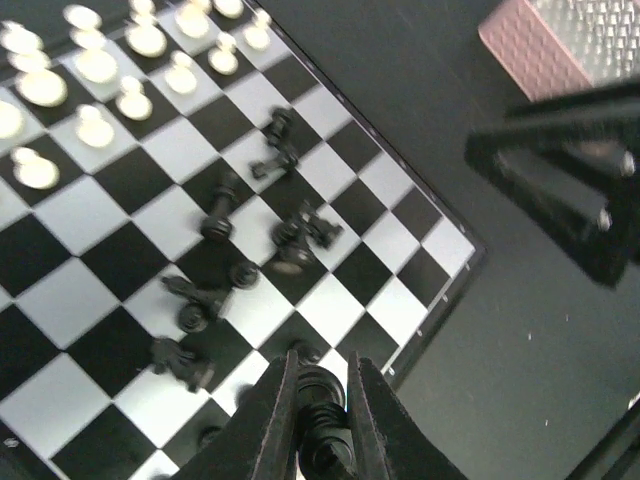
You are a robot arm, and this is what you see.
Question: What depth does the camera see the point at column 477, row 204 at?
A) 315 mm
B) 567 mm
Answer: A

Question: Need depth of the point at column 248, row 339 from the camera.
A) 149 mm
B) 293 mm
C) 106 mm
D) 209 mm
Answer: D

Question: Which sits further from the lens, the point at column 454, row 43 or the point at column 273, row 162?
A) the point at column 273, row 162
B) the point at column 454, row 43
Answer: B

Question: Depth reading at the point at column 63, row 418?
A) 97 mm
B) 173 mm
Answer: B

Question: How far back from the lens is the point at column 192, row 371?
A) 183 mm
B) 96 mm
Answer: A

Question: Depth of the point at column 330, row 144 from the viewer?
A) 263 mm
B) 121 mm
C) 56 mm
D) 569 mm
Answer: A

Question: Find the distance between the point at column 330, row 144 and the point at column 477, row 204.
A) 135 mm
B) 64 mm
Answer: A

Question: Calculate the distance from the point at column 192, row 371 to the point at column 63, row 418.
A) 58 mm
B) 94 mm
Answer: A

